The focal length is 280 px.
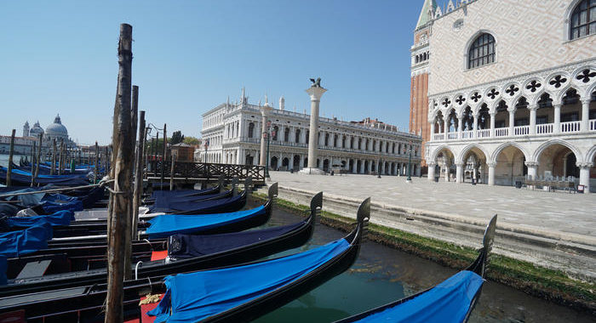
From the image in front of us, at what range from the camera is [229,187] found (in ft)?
44.5

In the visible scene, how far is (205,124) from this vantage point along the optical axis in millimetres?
55344

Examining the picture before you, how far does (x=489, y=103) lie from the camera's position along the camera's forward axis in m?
17.4

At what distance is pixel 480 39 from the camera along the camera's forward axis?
18.7 meters

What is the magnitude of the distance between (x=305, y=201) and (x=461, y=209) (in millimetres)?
4554

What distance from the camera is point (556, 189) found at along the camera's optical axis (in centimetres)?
1455

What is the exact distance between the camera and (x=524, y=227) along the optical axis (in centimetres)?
434

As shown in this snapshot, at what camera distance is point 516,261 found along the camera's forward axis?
4035 mm

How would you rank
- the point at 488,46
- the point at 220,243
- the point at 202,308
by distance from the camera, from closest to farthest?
the point at 202,308
the point at 220,243
the point at 488,46

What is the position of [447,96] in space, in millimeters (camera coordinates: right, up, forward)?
(10625, 4631, 20000)

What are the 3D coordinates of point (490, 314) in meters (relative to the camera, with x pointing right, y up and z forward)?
(2.24, -1.77, 3.27)

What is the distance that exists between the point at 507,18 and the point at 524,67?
3.50 metres

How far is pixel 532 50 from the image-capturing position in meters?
15.6

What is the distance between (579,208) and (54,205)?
12575 millimetres

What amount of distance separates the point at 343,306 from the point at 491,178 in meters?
18.0

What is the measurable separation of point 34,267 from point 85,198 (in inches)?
205

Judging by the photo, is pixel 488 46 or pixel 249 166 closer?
pixel 249 166

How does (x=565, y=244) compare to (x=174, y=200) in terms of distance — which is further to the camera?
(x=174, y=200)

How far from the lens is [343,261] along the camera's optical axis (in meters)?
3.39

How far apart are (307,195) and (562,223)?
618cm

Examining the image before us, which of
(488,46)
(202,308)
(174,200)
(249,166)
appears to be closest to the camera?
(202,308)

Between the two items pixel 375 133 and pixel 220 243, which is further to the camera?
pixel 375 133

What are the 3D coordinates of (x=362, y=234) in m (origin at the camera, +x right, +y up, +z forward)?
(0.84, -0.95, 3.67)
